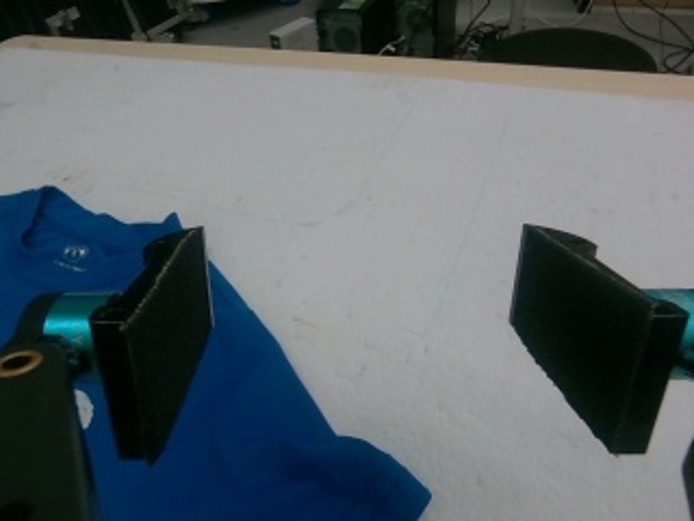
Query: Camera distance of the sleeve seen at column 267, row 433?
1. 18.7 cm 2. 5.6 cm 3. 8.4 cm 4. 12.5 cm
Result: 1. 18.7 cm
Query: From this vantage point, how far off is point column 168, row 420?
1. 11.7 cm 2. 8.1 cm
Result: 2. 8.1 cm
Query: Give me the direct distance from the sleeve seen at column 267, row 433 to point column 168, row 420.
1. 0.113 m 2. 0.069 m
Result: 1. 0.113 m
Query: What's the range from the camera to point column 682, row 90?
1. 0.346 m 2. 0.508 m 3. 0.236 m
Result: 1. 0.346 m
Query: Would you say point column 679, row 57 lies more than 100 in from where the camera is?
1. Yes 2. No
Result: 2. No
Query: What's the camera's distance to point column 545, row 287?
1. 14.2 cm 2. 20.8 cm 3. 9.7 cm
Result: 3. 9.7 cm
